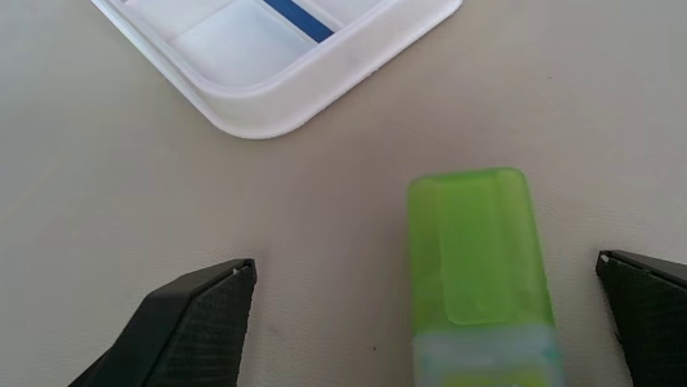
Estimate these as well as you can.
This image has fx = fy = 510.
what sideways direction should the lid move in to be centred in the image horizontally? Left
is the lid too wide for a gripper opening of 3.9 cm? No
